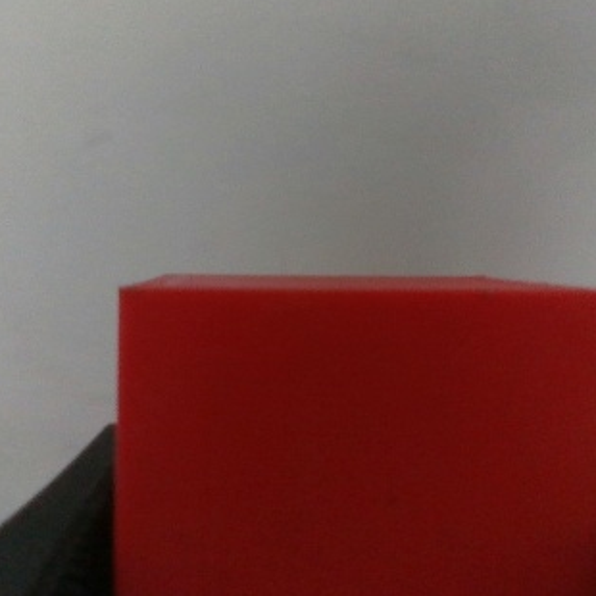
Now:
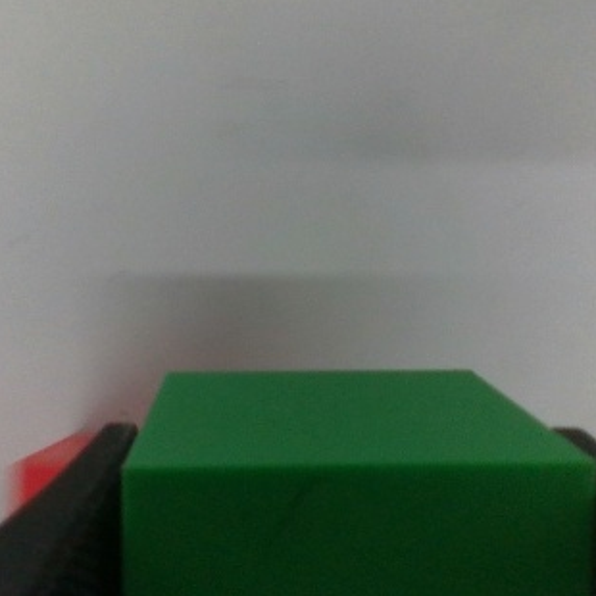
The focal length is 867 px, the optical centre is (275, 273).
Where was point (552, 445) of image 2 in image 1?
on the gripper
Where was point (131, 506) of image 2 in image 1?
on the gripper
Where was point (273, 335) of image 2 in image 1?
[319, 221]
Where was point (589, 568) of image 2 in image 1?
on the gripper
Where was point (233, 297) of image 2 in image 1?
[267, 169]
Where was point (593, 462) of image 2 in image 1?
on the gripper
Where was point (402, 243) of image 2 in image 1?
[492, 106]
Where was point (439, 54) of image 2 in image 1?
out of view
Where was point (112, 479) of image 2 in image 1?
on the gripper
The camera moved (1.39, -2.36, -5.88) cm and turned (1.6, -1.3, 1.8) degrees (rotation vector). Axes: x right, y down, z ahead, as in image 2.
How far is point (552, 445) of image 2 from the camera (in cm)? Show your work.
Match in image 1: it moves with the camera, so can't triangulate
Estimated depth ≈ 11.0 cm
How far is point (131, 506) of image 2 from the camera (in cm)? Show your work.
Match in image 1: it moves with the camera, so can't triangulate
Estimated depth ≈ 10.0 cm
